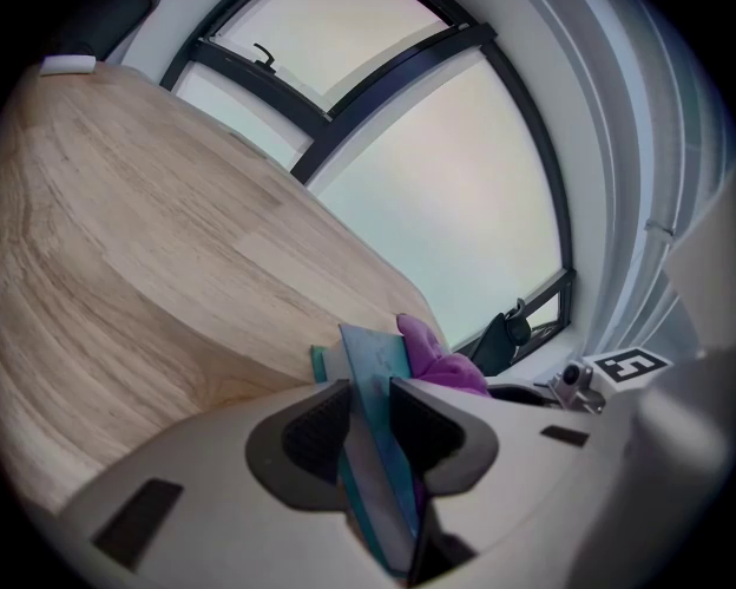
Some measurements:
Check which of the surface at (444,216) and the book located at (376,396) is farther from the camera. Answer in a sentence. Of the pair the surface at (444,216) and the book located at (376,396), the one farther out is the surface at (444,216).
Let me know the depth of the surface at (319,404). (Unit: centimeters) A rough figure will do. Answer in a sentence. From the lens, the surface at (319,404) is about 7 centimeters away.
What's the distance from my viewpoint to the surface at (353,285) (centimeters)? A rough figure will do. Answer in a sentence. From where the picture was taken, the surface at (353,285) is about 25 centimeters away.
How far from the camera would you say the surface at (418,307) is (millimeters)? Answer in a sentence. Looking through the camera, the surface at (418,307) is about 450 millimeters away.
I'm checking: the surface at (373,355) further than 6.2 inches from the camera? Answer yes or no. no
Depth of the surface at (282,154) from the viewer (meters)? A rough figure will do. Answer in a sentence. Relative to the camera, the surface at (282,154) sits at a depth of 0.55 meters.
